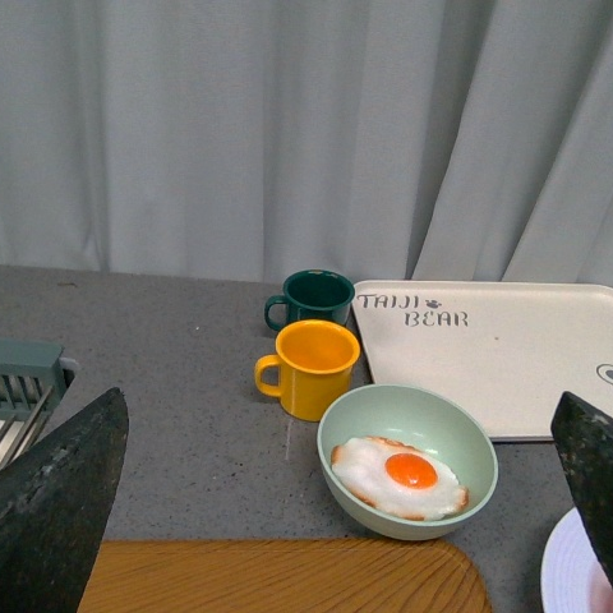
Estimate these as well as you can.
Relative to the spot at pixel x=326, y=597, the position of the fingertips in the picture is higher.
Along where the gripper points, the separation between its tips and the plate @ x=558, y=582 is 11.7 cm.
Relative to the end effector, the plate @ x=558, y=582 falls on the right.
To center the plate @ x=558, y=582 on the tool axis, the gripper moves 16.5 cm to the right and 24.8 cm down.
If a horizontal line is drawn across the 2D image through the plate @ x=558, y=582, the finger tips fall above it.
